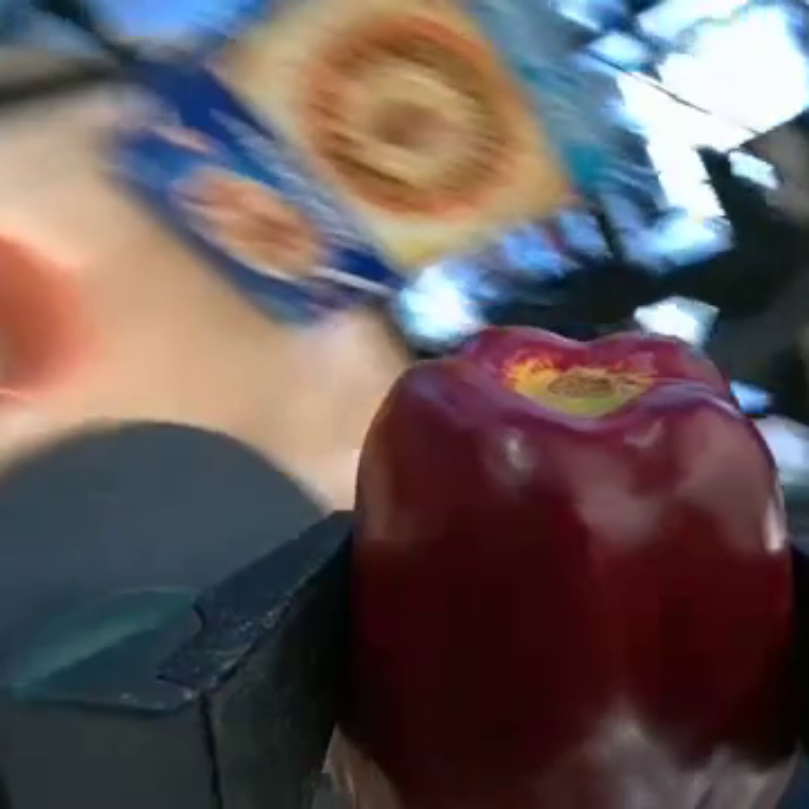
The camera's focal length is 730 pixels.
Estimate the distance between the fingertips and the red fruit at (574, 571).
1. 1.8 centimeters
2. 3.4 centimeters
2

